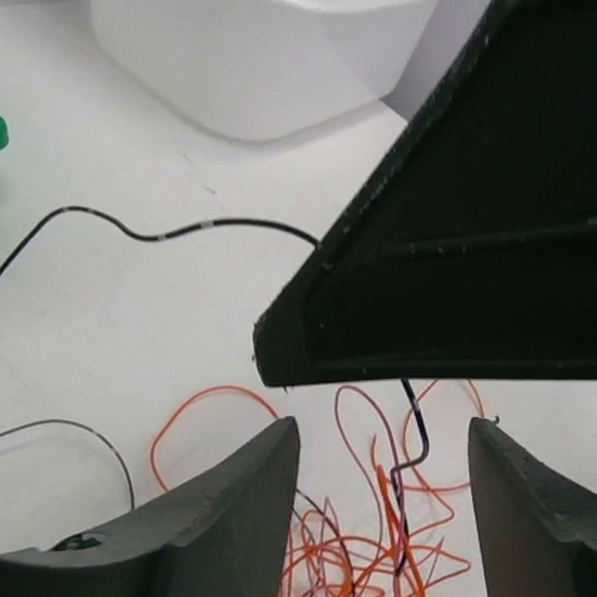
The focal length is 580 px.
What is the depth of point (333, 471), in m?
0.372
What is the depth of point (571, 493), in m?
0.094
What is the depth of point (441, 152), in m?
0.097
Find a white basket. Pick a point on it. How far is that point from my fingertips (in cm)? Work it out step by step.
Where the fingertips would meet: pixel (379, 432), depth ≈ 14.9 cm
White basket: pixel (259, 70), depth ≈ 47.6 cm
Forward = object depth - fingertip depth = 47.6 - 14.9 = 32.7 cm
Right of the fingertips ≈ -10.3 cm
Down from the fingertips ≈ -26.0 cm
Straight-line distance = √(forward² + right² + down²) = √(32.7² + (-10.3)² + (-26.0)²) = 43.0 cm
